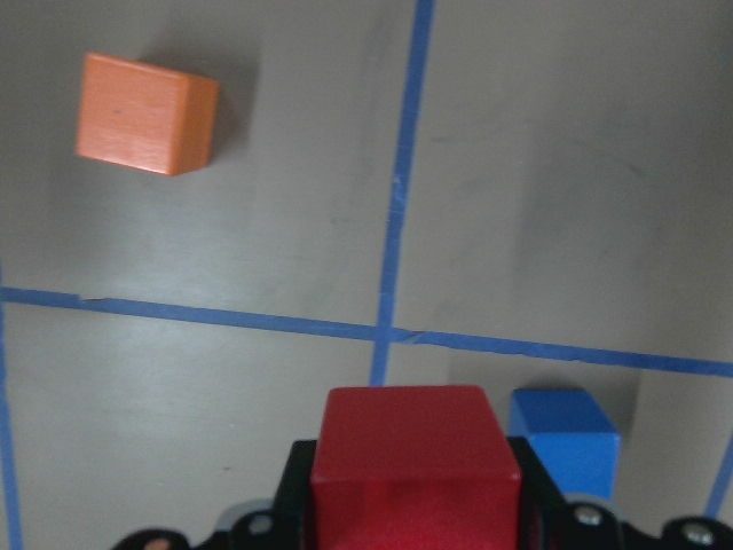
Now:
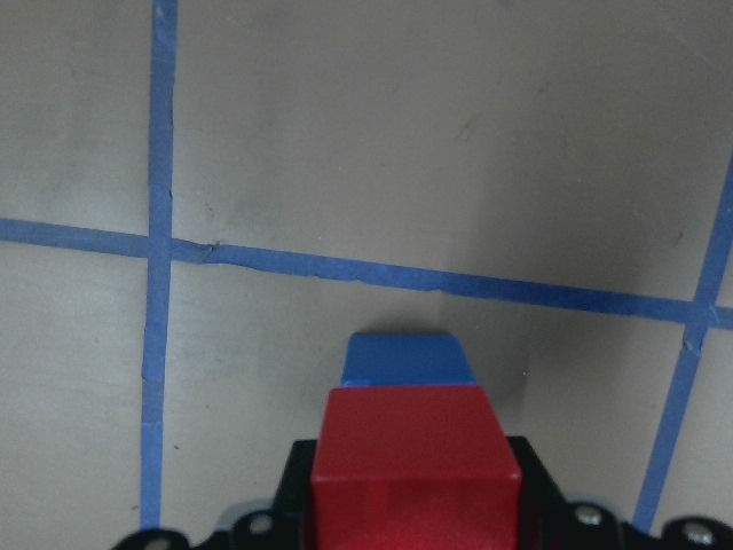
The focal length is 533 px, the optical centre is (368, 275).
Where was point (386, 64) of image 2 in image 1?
[551, 213]
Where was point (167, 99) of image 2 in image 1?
[397, 237]
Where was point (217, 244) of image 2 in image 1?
[424, 331]
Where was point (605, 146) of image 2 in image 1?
[698, 265]
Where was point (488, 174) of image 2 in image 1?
[617, 284]
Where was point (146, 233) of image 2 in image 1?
[374, 324]
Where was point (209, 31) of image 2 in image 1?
[429, 193]
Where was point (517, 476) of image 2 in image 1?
on the gripper
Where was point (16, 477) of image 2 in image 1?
[266, 489]
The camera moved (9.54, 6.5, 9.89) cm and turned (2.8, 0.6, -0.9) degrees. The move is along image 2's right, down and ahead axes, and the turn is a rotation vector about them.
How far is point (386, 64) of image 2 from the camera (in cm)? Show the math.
Match in image 1: (551, 213)
Lens distortion: small
With the camera's turn undone = (551, 213) rotated by (-2.8, -0.6, 0.9) degrees = (545, 242)
Disparity in y = 242 - 64 = 178 px
Pixels from centre = 242 - 275 = -33 px
Depth = (focal length × move down - pixels from centre × move ahead) / disparity = (533 × 6.5 - (-33) × 9.89) / 178 = (3464.5 - (-326.37)) / 178 = 3790.87 / 178 = 21.3 cm
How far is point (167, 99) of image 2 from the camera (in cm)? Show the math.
Match in image 1: (397, 237)
Lens distortion: small
With the camera's turn undone = (397, 237) rotated by (-2.8, -0.6, 0.9) degrees = (392, 264)
Disparity in x = 392 - 167 = 225 px
Pixels from centre = 392 - 368 = 24 px
Depth = (focal length × move right - pixels from centre × move ahead) / disparity = (533 × 9.54 - 24 × 9.89) / 225 = (5084.82 - 237.36) / 225 = 4847.46 / 225 = 21.5 cm
